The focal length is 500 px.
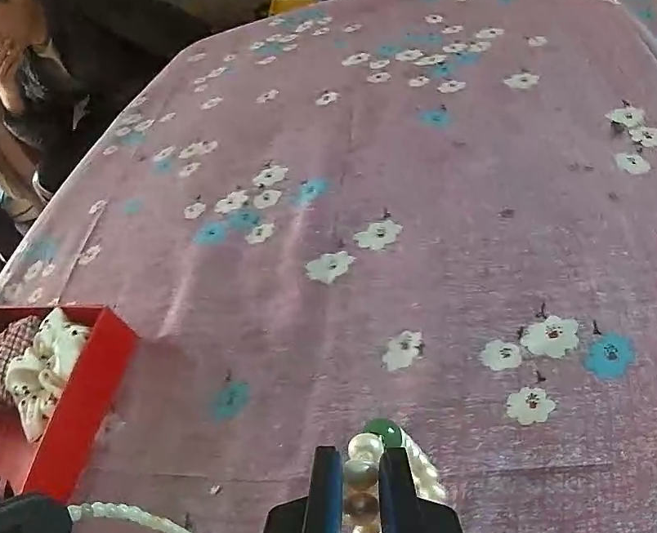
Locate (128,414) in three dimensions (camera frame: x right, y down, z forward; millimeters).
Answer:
(-121, 85, 275)

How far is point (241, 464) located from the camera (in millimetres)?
226

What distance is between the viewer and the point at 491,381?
207mm

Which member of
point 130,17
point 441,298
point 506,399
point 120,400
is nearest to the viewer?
point 506,399

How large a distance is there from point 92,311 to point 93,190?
0.845 ft

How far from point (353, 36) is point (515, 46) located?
7.56 inches

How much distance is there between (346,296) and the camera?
0.271 metres

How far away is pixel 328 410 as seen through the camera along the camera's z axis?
22.9 centimetres

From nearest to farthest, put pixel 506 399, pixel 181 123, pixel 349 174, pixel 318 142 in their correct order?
pixel 506 399 < pixel 349 174 < pixel 318 142 < pixel 181 123

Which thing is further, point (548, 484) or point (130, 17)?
point (130, 17)

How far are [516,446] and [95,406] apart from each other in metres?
0.241

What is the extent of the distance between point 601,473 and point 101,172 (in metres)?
0.550

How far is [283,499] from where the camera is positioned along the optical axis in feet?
0.676

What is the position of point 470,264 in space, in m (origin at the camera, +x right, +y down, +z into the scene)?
(0.073, -0.002, 0.254)

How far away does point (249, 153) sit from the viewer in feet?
1.363

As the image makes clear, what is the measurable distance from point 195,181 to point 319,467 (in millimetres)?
356

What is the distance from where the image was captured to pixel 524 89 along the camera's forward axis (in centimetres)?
34.0

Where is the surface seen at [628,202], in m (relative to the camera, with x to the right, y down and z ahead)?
(0.163, -0.040, 0.240)

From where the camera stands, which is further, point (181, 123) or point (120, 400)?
point (181, 123)

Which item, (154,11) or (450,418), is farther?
(154,11)

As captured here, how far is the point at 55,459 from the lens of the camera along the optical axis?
24.4 centimetres

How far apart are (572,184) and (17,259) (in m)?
0.523

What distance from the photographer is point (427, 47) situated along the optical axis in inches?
17.14
